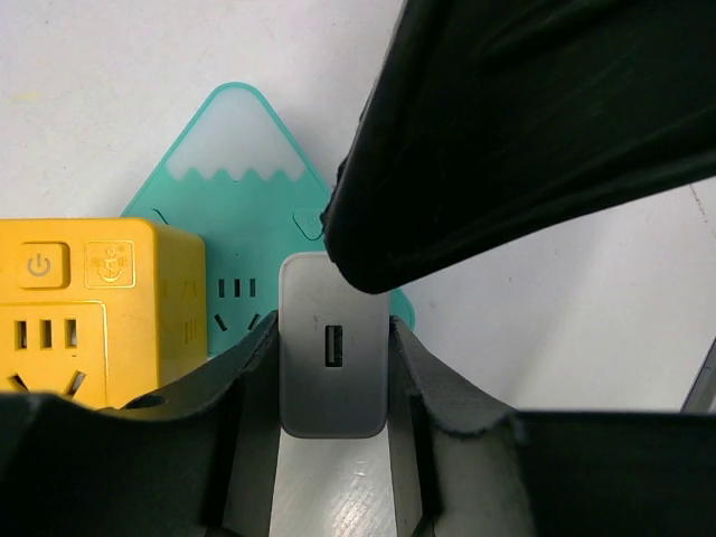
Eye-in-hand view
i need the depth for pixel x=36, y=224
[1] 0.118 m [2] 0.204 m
[1] 0.118 m
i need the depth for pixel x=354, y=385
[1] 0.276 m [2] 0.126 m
[2] 0.126 m
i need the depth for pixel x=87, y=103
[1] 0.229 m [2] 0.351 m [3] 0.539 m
[1] 0.229 m
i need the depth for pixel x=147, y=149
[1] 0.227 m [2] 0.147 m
[1] 0.227 m
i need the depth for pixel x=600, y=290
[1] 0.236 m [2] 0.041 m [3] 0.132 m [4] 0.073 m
[1] 0.236 m
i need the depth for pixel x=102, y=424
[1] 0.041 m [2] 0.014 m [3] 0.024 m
[1] 0.041 m
